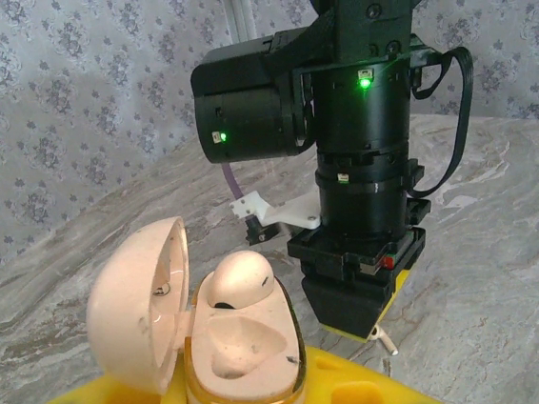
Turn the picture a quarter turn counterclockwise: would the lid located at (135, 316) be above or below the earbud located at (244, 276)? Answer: Below
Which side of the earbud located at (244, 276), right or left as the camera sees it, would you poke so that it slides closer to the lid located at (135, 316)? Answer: Right
